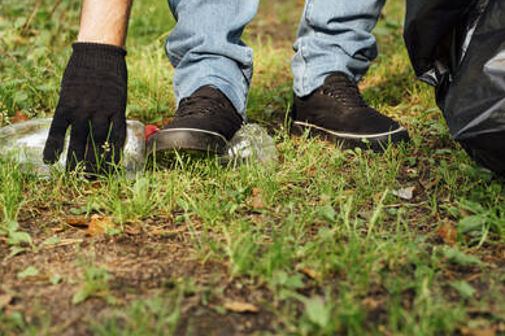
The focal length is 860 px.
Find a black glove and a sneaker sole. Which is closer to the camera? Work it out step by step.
Black glove: at (91, 108), depth ≈ 133.1 cm
Sneaker sole: at (352, 138), depth ≈ 149.3 cm
Compare the depths: 133.1 < 149.3
Closer: black glove
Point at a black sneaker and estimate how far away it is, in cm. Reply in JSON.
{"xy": [344, 117], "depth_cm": 150.7}
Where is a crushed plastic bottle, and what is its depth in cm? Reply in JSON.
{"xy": [34, 144], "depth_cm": 146.6}
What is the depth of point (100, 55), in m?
1.350
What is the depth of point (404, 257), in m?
1.159
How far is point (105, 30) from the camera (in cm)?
136.1
